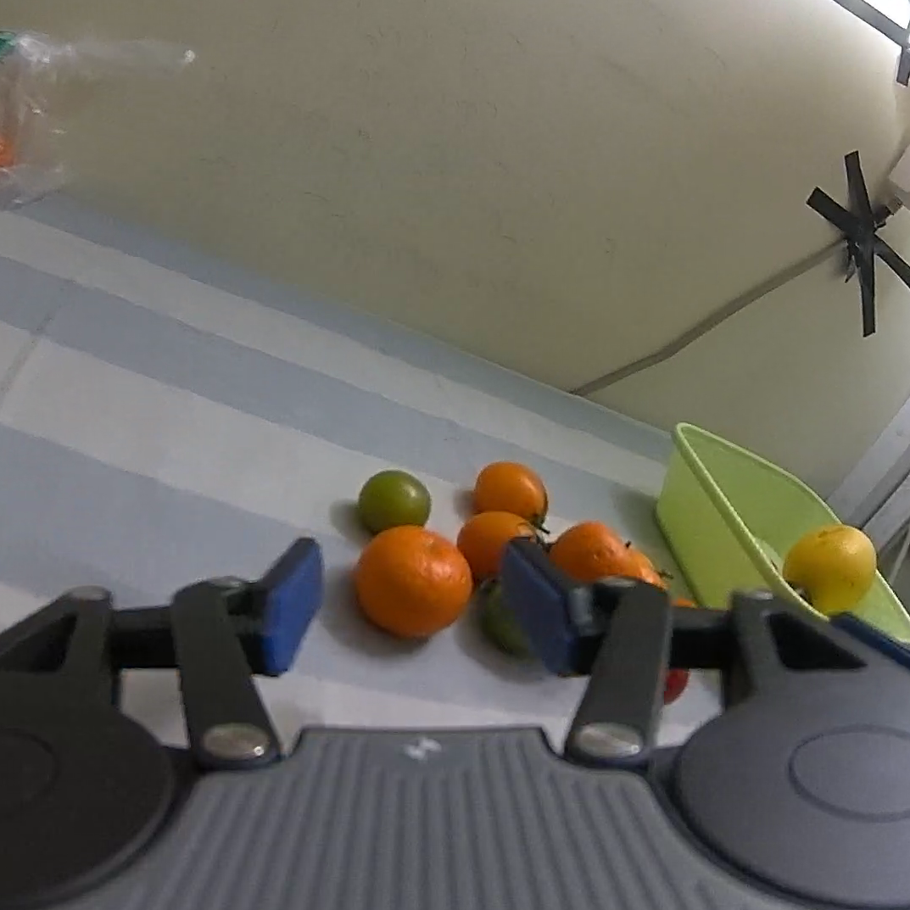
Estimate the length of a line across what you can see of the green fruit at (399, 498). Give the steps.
Actual size ≈ 2.8 cm
Edges: (354, 510), (428, 492)
Size in the image = sqrt((428 - 354)^2 + (510 - 492)^2) = 76 px
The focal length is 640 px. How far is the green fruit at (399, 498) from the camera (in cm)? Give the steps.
Depth = focal length * actual size / size in the image = 640 * 2.8 / 76 = 23.6 cm
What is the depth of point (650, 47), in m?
0.358
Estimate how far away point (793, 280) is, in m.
0.481
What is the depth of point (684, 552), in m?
0.329
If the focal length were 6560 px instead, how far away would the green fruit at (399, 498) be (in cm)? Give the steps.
Depth = focal length * actual size / size in the image = 6560 * 2.8 / 76 = 241.7 cm
